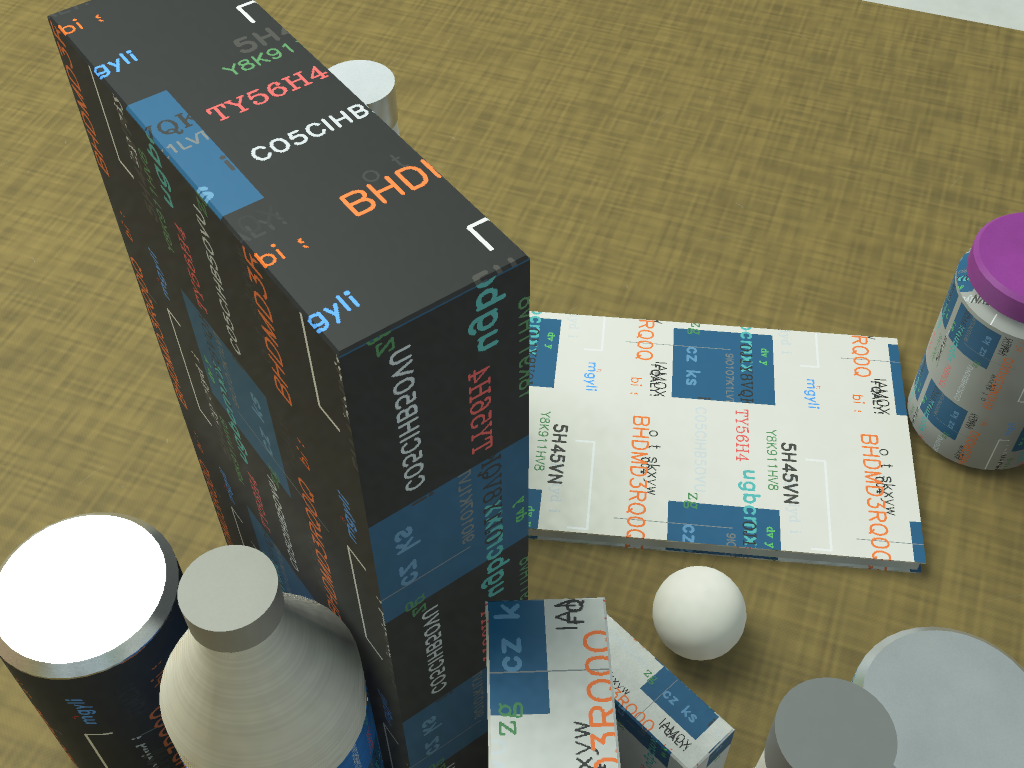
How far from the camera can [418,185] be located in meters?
0.320

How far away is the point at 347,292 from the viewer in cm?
29.4

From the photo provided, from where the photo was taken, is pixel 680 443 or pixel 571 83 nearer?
pixel 680 443

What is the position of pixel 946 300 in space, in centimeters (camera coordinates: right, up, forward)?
(21.5, 4.1, 59.9)

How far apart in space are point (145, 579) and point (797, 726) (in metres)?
0.272

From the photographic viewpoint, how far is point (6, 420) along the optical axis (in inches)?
26.11

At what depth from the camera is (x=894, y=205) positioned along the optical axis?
77.2cm

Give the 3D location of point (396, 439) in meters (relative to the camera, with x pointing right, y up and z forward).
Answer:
(-0.030, -0.015, 0.318)

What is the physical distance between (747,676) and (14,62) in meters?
0.676

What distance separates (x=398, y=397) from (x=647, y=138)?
551 mm

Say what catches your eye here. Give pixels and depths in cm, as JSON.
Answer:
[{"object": "book", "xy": [721, 442], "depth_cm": 63.8}, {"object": "ball", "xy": [699, 613], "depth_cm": 53.8}]

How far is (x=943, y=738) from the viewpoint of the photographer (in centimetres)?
50.5

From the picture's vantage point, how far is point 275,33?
0.365 metres

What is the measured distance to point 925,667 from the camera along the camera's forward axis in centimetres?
52.6

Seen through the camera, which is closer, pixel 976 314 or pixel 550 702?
pixel 550 702

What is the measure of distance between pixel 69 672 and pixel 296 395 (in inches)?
7.32

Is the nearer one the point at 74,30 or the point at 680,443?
the point at 74,30

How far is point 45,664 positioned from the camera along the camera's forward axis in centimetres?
44.8
